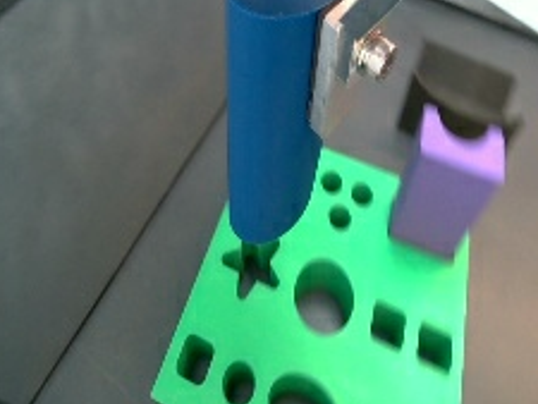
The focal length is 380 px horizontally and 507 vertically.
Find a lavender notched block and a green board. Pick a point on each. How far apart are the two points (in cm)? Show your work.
Lavender notched block: at (448, 180), depth ≈ 28.5 cm
Green board: at (381, 366), depth ≈ 30.3 cm
Offset in the image plane ≈ 12.4 cm
Depth offset = 30.3 - 28.5 = 1.8 cm
Total distance = √(offset in the image plane² + depth offset²) = √(12.4² + 1.8²) = 12.5 cm
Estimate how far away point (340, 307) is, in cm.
37.4
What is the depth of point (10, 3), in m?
0.353
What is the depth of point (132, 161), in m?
0.417
